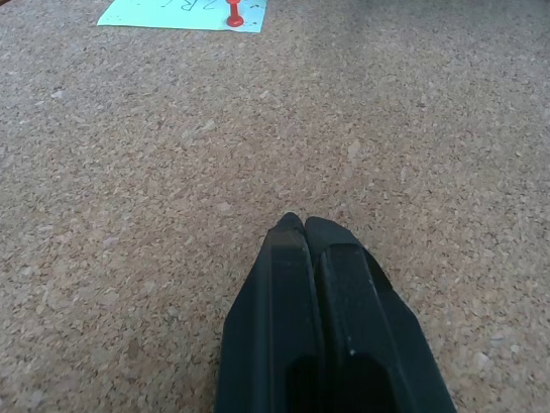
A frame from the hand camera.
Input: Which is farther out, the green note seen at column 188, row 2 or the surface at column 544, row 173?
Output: The green note seen at column 188, row 2.
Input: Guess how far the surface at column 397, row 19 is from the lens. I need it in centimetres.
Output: 18 centimetres.
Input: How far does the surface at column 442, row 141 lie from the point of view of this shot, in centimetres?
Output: 13 centimetres.
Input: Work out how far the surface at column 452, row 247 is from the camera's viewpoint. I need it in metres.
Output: 0.11 metres.
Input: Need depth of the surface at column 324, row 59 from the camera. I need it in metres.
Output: 0.16 metres.
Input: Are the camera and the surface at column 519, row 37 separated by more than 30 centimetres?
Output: No.
